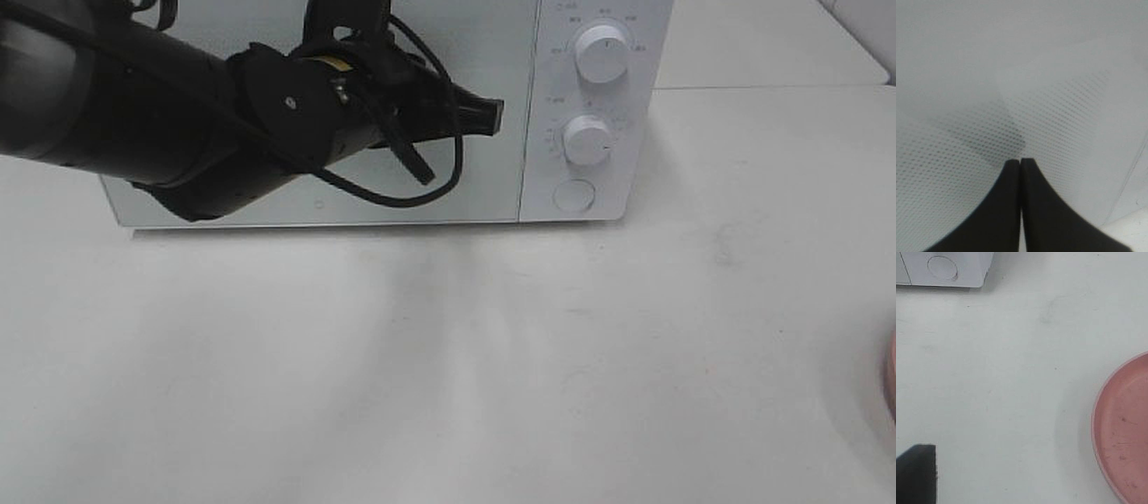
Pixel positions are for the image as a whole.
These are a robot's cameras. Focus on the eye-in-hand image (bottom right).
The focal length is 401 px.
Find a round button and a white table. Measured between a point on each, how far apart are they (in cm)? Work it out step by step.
Round button: at (941, 268), depth ≈ 49.4 cm
White table: at (1038, 351), depth ≈ 47.4 cm
Difference in the image plane ≈ 15.7 cm
Depth difference = 49.4 - 47.4 = 2.0 cm
Straight-line distance = √(difference in the image plane² + depth difference²) = √(15.7² + 2.0²) = 15.8 cm
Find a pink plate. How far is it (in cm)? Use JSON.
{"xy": [1134, 439], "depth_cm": 39.7}
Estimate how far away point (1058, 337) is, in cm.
48.7
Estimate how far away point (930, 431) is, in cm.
40.7
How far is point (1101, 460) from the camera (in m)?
0.368
